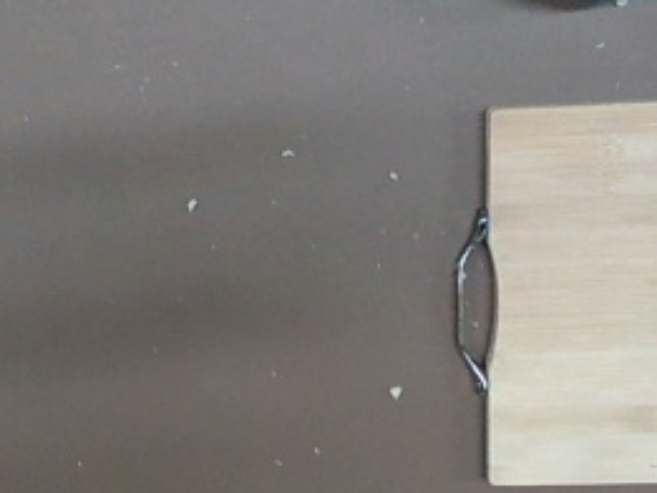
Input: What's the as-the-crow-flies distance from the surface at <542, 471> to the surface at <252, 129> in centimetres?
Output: 27.7
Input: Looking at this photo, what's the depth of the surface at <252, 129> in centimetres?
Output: 57.7
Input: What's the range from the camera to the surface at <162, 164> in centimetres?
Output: 58.3
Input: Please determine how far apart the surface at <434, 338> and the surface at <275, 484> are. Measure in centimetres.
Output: 14.2
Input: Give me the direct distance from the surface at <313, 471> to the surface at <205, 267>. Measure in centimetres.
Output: 15.1
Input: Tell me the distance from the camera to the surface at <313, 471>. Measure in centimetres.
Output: 63.2
